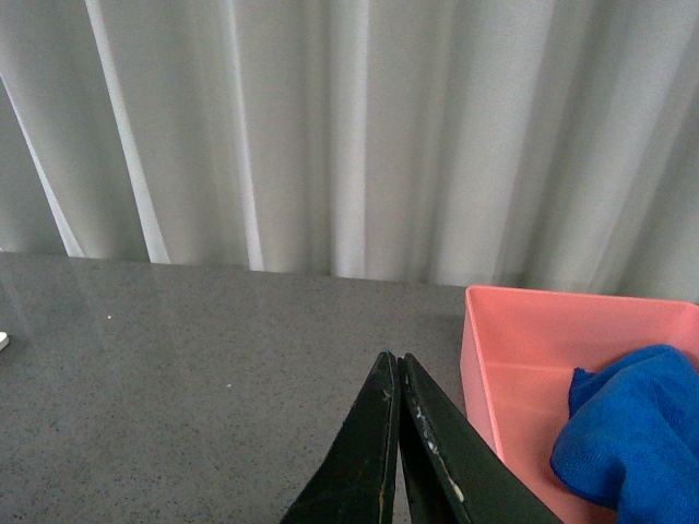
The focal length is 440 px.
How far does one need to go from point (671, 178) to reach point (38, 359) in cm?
84.2

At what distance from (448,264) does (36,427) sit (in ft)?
1.783

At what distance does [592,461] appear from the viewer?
0.331m

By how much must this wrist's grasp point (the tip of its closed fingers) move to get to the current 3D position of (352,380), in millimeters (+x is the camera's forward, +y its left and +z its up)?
(390, 5, -105)

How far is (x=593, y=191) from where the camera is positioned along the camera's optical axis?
1.852 feet

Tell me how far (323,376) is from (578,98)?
46.7cm

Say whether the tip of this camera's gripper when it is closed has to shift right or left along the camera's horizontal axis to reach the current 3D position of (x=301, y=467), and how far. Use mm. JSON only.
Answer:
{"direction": "left", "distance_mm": 52}

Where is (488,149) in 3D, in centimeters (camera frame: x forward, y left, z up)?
(54.9, -17.6, 15.0)

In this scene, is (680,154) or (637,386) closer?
(637,386)

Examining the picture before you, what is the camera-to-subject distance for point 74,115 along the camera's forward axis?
0.608 metres

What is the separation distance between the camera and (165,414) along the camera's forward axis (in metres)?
0.446

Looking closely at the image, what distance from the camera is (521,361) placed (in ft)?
1.669

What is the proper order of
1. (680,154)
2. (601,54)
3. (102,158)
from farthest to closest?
(102,158)
(680,154)
(601,54)

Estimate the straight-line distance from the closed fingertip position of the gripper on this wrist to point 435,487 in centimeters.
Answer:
3.8

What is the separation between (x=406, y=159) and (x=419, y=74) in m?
0.107

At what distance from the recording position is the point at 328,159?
614 millimetres

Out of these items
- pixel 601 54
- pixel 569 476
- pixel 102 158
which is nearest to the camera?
pixel 569 476

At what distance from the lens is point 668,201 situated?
1.971 ft

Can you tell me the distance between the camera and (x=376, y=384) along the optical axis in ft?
0.279

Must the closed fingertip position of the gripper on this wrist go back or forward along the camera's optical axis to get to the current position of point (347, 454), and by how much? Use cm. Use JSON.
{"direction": "back", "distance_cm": 3.3}

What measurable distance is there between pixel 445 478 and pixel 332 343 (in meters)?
0.485

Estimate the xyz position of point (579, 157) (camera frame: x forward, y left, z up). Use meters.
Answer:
(0.569, -0.303, 0.145)

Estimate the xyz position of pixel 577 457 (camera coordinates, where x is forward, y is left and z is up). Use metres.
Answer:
(0.343, -0.181, -0.152)

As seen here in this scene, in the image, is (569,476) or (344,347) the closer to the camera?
(569,476)

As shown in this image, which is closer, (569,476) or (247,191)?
(569,476)

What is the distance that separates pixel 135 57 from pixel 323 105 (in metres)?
0.238

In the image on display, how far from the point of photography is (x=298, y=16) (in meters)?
0.518
